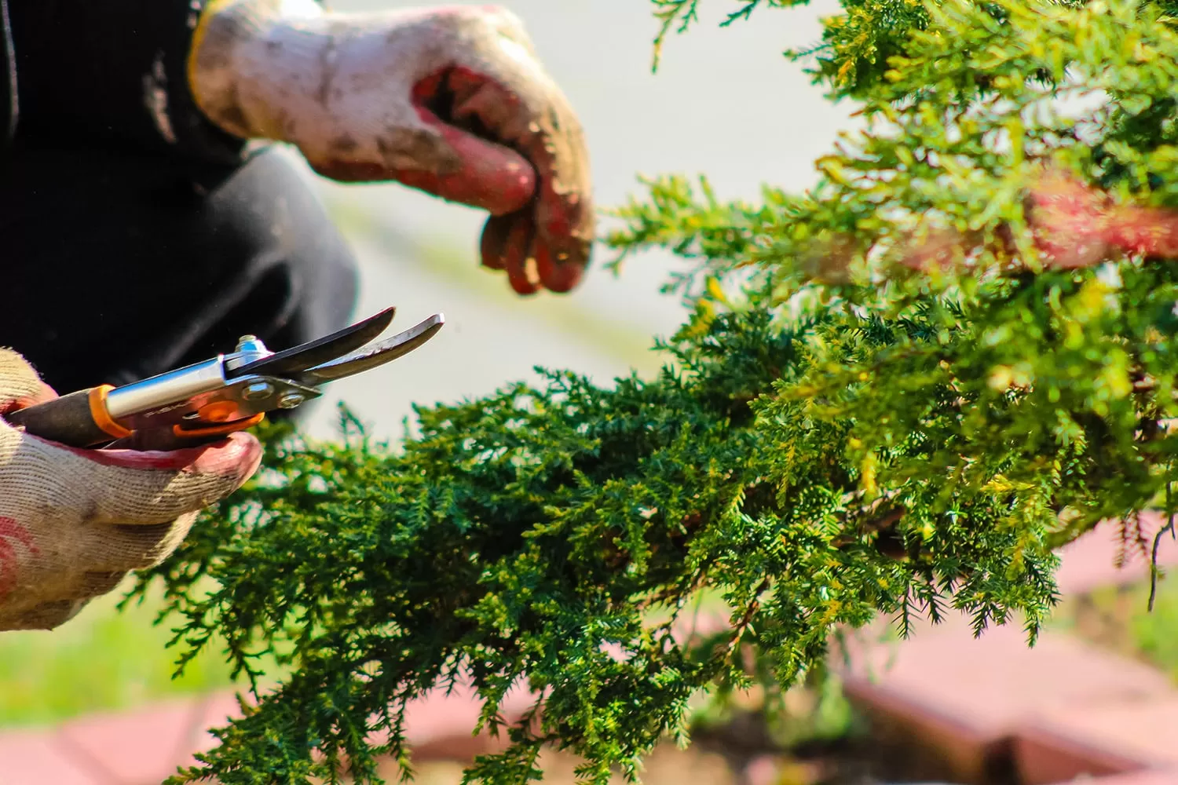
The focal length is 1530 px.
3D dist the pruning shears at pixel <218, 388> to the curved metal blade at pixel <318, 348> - 4 cm
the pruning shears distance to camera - 57 cm
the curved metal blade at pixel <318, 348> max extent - 7 cm
